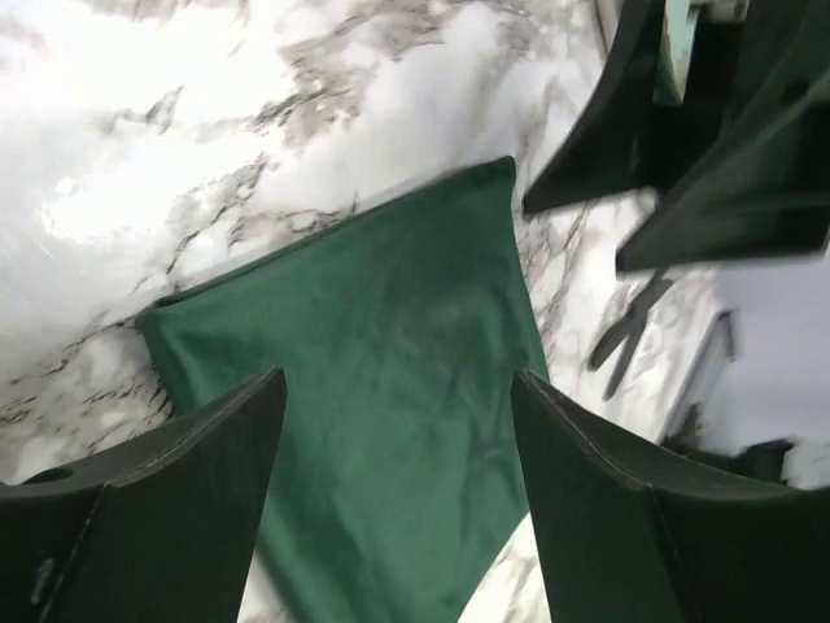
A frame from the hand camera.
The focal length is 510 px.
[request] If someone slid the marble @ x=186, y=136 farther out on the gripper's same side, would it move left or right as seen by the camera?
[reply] left
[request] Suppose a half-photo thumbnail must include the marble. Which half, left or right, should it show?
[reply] left
